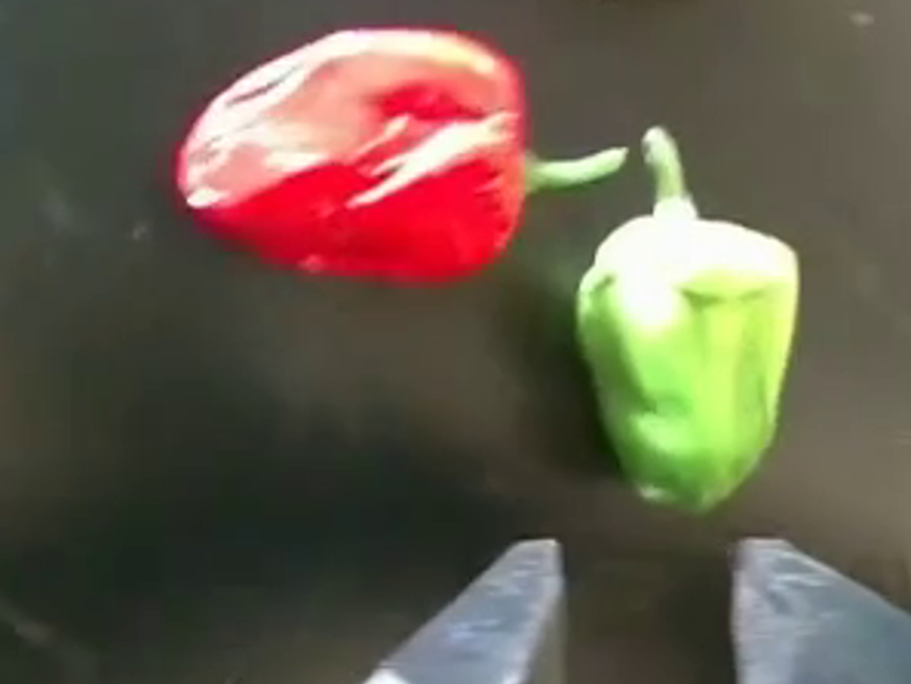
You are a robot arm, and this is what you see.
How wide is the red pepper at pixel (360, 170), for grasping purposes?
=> 2.7 cm
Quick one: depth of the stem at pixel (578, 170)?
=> 13.8 cm
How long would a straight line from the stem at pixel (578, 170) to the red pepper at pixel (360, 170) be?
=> 4.0 cm
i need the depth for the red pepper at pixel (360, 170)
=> 10.6 cm
